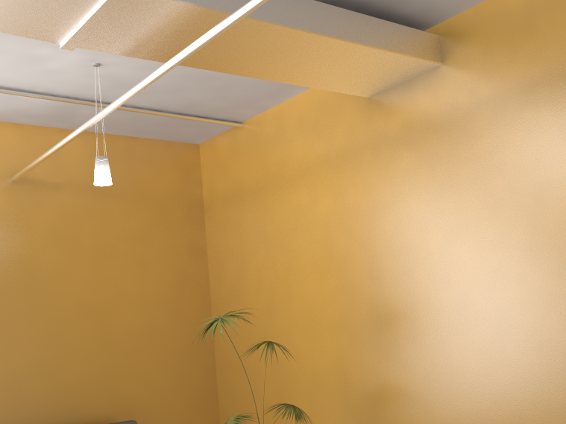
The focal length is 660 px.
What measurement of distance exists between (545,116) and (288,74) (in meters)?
2.28

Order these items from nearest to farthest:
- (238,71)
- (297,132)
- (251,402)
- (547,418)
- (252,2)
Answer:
1. (252,2)
2. (547,418)
3. (238,71)
4. (297,132)
5. (251,402)

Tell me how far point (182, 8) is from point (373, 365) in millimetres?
4138

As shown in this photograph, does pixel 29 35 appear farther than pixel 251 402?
No

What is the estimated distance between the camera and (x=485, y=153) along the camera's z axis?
599 centimetres

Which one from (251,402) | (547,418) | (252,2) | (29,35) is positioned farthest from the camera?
(251,402)

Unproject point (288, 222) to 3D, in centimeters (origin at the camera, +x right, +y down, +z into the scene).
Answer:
(7, 13, 812)

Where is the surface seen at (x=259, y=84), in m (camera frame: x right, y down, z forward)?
(-0.27, -1.45, 7.62)

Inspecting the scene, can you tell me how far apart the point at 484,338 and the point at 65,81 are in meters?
4.93

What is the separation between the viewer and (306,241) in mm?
7854

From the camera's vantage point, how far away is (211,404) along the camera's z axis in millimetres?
9100

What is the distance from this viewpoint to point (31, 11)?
4.51 m

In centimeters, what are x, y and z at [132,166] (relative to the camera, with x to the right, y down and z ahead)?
(-206, -62, 903)

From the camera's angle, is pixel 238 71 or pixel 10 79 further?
pixel 10 79

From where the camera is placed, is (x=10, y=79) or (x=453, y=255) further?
(x=10, y=79)

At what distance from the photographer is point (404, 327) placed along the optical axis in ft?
21.8

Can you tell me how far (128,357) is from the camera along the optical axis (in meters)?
8.47

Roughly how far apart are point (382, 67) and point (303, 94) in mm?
1837

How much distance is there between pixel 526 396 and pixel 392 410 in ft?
5.07

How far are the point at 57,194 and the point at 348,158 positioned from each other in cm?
371

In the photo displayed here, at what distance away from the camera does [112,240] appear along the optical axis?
28.4 ft

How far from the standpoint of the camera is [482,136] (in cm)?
603

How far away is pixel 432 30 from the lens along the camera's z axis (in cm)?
653
